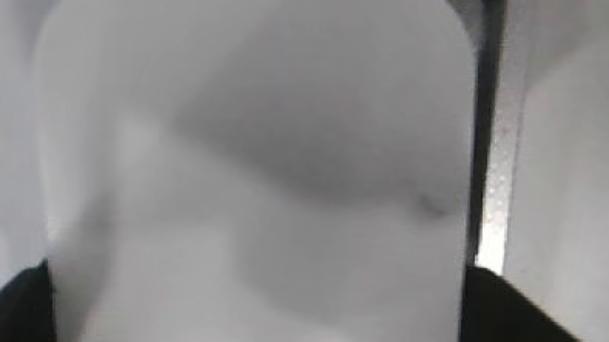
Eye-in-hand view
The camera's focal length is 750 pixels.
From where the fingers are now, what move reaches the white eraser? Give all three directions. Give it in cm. right 0.1 centimeters, then up 2.4 centimeters, then back 0.7 centimeters
